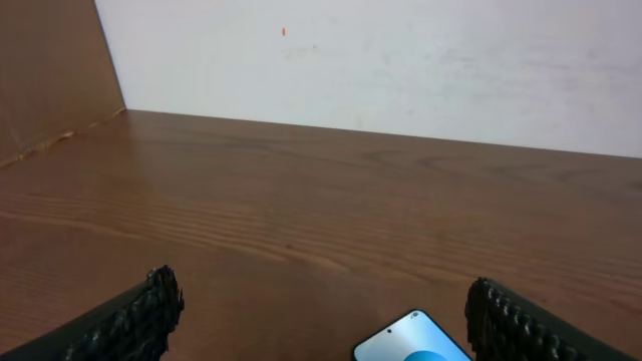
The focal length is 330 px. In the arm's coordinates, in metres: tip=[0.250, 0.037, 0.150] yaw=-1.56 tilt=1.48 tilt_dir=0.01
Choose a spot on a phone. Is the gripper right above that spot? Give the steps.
Phone: at (411, 340)
Where the gripper would land: below the image
Offset right in the image ≈ 0.073 m
Offset up in the image ≈ 0.086 m
Image right, in the arm's axes = (cos(yaw), sin(yaw)) = (cos(-1.56), sin(-1.56)) = (0.011, -1.000)
Image up, in the arm's axes = (-sin(yaw), cos(yaw)) = (1.000, 0.011)
Move = offset right × image right + offset up × image up = 0.073 × (0.011, -1.000) + 0.086 × (1.000, 0.011) = (0.087, -0.072) m
Target = tip + move = (0.250, 0.037) + (0.087, -0.072) = (0.337, -0.035) m
Length of the move = √(0.087² + (-0.072)²) = 0.113 m
Lined up (within 0.02 m)? 0.113 ≥ 0.02, so no
